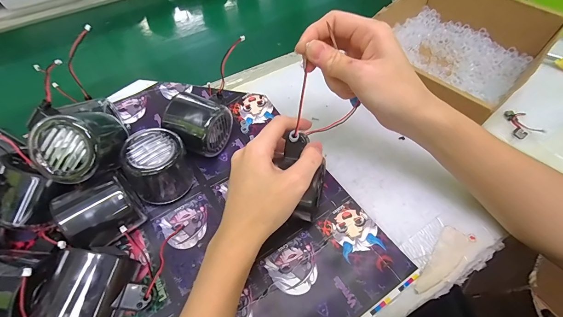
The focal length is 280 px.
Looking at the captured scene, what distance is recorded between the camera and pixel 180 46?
69.3 cm

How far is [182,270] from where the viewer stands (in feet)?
0.832

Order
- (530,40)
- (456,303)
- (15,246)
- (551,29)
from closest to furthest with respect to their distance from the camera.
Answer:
(15,246)
(551,29)
(530,40)
(456,303)

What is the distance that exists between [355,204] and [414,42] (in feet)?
0.904

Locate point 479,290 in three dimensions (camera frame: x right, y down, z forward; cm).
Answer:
(35.9, 23.9, 50.7)

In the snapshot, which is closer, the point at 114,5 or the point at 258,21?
the point at 114,5

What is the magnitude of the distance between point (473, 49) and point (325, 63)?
292 mm

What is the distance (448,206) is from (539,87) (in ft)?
0.783

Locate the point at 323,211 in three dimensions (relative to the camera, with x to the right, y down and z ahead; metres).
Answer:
(0.042, 0.053, 0.279)

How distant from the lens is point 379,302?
0.230 m

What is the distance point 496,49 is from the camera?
1.245 ft

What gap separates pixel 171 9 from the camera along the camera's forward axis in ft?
2.088

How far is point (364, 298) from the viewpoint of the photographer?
233mm

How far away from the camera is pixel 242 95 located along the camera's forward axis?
356 millimetres

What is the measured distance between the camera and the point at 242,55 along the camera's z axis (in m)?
0.775

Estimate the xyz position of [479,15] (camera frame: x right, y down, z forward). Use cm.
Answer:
(29.7, -21.3, 41.7)

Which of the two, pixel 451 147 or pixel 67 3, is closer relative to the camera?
pixel 451 147

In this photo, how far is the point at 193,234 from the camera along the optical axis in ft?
0.888

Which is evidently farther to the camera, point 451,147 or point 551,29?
point 551,29

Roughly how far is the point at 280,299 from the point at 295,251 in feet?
0.138

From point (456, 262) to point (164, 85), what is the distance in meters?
0.390

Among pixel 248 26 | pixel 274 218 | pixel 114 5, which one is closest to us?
pixel 274 218

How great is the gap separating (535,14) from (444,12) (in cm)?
17.5
